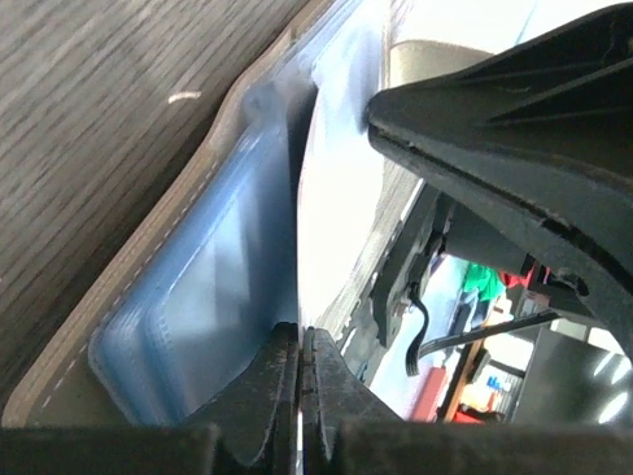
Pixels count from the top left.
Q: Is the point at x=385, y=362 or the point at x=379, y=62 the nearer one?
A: the point at x=379, y=62
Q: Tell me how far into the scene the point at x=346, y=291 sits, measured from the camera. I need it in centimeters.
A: 25.4 cm
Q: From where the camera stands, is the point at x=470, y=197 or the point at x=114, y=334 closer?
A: the point at x=114, y=334
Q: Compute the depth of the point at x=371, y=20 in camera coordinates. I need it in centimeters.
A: 16.7 cm
